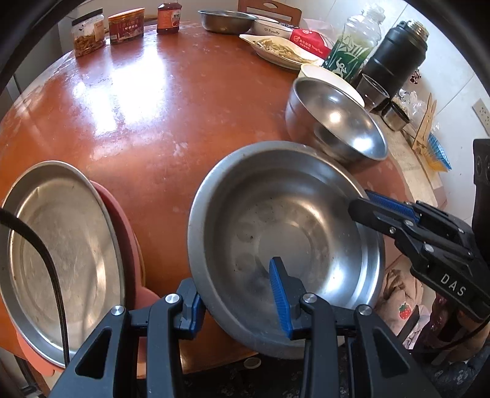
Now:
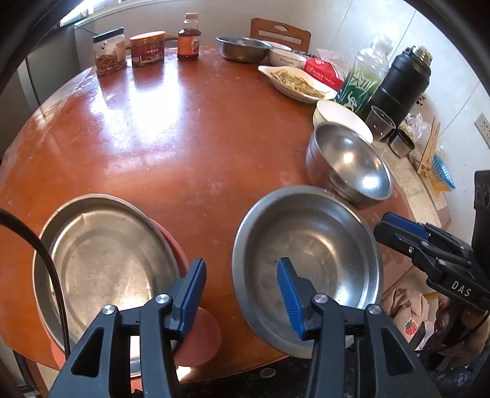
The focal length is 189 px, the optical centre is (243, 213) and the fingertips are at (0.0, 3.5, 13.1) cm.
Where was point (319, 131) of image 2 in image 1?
[300, 85]
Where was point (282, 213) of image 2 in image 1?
[255, 175]
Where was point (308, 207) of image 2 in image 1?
[288, 167]
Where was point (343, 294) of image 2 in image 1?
[338, 271]
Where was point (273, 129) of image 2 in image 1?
[252, 91]
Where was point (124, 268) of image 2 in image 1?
[71, 243]
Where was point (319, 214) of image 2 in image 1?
[302, 176]
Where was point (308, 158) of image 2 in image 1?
[289, 115]
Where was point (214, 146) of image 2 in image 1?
[183, 108]
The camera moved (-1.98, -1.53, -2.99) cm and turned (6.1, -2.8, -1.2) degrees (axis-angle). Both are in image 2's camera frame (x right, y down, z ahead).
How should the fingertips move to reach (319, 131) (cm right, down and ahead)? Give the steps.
Same point in image 1: (300, 85)
Lens distortion: too large to triangulate
Depth by eye ≈ 19.1 cm
Right of the camera ≈ 8.8 cm
Down from the camera ≈ -9.6 cm
Offset = (right, down, depth) - fingertips = (8.8, -9.6, 19.1) - (0.0, 3.5, 13.1) = (8.8, -13.1, 6.0) cm
Between the fingers? no
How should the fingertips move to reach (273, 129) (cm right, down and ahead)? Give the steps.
Same point in image 1: (252, 91)
Lens distortion: too large to triangulate
Depth by eye ≈ 26.8 cm
Right of the camera ≈ 4.7 cm
Down from the camera ≈ -13.1 cm
Offset = (right, down, depth) - fingertips = (4.7, -13.1, 26.8) - (0.0, 3.5, 13.1) = (4.7, -16.6, 13.7) cm
Between the fingers? no
